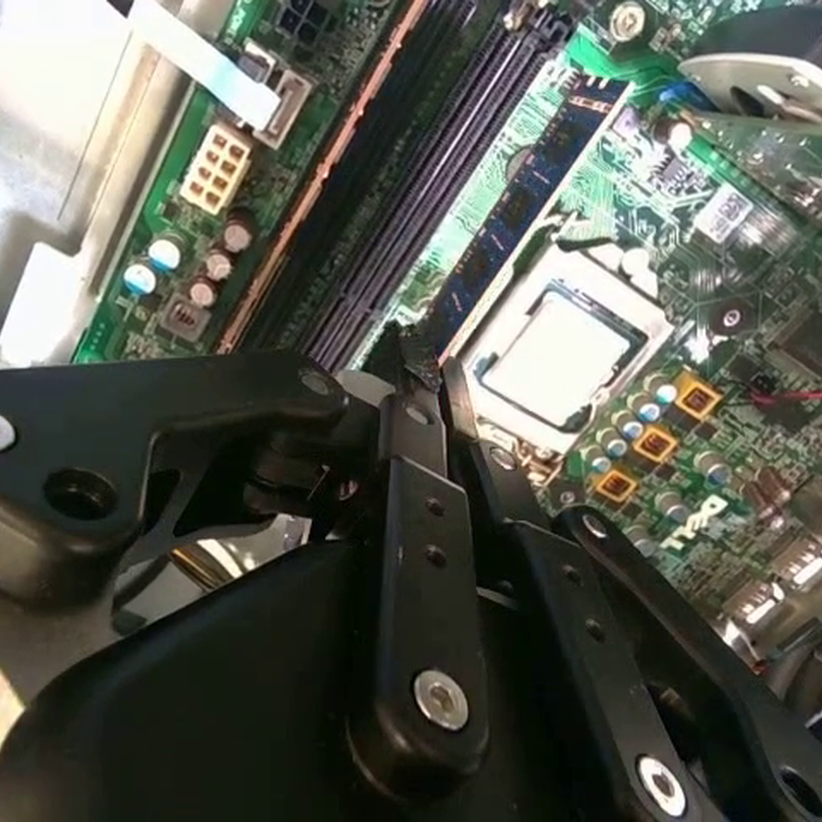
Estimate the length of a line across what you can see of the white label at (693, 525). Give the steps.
Actual span ≈ 2.4 cm
Edge pixels: (671, 547), (722, 499)
Span in the image = sqrt((722 - 671)^2 + (547 - 499)^2) = 70 px
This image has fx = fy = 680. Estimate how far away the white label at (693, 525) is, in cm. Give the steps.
Distance from the camera = focal length * actual span / span in the image = 680 * 2.4 / 70 = 23.3 cm
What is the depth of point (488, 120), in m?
0.165
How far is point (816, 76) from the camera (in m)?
0.104
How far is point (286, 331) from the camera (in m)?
0.186
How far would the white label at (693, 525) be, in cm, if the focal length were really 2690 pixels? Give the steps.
Distance from the camera = focal length * actual span / span in the image = 2690 * 2.4 / 70 = 92.2 cm
